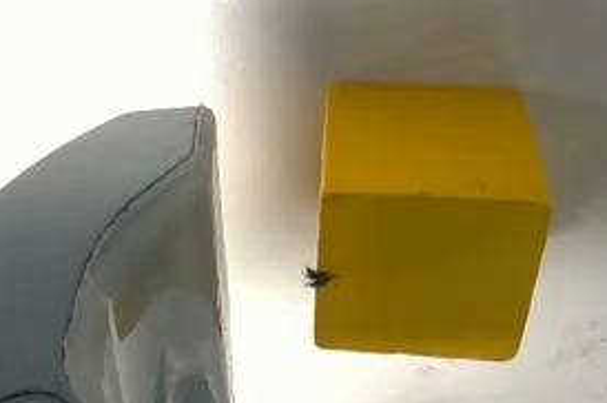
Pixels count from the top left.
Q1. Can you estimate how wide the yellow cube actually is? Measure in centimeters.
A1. approximately 4.0 cm

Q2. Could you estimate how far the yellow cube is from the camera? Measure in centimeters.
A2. approximately 15.0 cm

